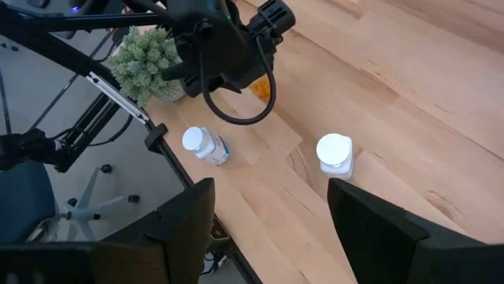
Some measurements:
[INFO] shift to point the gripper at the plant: 0.196 m left and 0.043 m up
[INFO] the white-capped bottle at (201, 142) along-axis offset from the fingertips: 0.277 m
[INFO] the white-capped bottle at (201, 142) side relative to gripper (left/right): left
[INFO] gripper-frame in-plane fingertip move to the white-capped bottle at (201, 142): 0.086 m left and 0.083 m down
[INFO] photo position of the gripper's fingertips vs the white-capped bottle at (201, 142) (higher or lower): lower
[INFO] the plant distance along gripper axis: 0.389 m
